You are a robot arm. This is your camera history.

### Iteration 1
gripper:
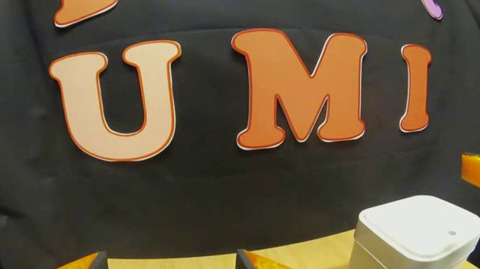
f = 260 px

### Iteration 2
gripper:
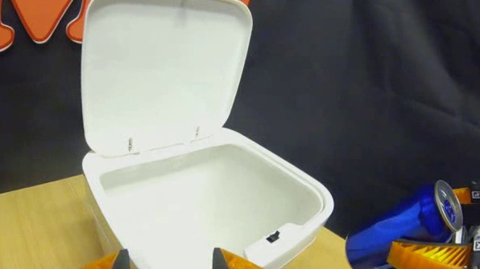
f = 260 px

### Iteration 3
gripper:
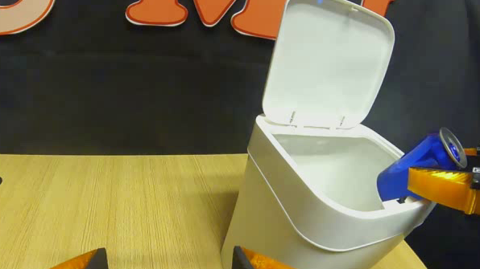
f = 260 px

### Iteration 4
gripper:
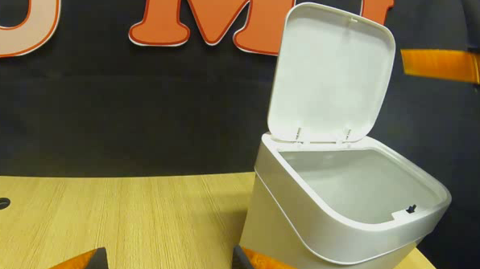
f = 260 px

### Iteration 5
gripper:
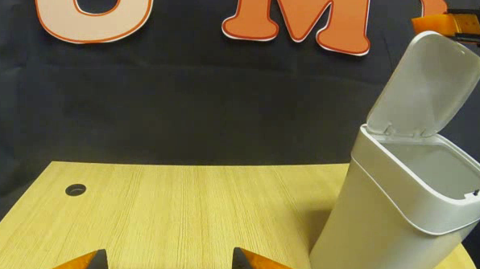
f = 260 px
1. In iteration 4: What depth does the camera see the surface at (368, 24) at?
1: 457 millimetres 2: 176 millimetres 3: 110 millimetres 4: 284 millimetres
4
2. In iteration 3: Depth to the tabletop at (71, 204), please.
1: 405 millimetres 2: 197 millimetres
1
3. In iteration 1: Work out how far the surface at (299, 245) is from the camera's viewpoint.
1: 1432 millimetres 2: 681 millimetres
2
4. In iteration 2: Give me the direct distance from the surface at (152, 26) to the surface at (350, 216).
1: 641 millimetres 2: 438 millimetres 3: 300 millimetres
1
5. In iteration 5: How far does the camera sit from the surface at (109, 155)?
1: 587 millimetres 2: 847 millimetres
1
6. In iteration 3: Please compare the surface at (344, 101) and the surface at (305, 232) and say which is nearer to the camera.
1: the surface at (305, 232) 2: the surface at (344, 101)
1
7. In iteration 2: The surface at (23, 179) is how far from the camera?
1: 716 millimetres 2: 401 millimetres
2
